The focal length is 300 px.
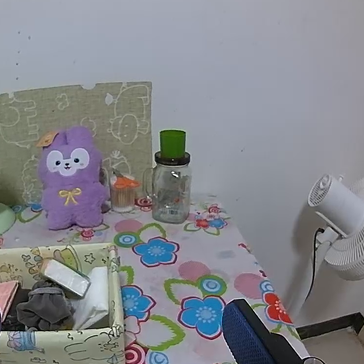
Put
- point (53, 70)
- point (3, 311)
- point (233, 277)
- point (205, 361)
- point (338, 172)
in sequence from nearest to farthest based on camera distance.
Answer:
point (3, 311) < point (205, 361) < point (233, 277) < point (53, 70) < point (338, 172)

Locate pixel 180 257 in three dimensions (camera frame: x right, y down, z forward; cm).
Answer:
(-0.1, 13.2, 52.5)

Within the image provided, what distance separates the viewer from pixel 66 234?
565 millimetres

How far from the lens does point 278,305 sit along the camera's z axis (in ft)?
1.373

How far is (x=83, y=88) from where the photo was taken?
630 millimetres

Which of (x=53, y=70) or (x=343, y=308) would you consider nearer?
(x=53, y=70)

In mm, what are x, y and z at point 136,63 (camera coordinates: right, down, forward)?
(-90, -269, 637)

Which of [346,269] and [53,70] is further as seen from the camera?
[346,269]

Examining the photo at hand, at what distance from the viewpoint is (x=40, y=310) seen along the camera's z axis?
0.868 ft

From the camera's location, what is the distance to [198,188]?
0.776m

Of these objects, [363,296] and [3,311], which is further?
[363,296]

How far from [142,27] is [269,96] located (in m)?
0.348

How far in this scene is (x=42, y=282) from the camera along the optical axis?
0.995 feet

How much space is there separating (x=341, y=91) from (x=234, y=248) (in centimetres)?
58.1

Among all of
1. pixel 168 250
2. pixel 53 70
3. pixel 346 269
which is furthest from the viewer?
pixel 346 269

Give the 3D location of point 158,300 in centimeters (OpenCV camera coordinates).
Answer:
(-3.0, 17.2, 41.6)

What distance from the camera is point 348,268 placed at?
2.154ft

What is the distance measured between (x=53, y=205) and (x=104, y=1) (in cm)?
46.4

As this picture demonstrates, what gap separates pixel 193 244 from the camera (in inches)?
22.13

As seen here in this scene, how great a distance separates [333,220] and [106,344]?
0.647 metres

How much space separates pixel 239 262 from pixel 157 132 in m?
0.355

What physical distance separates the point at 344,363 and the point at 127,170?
50.74 inches

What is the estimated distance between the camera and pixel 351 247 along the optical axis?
2.209ft
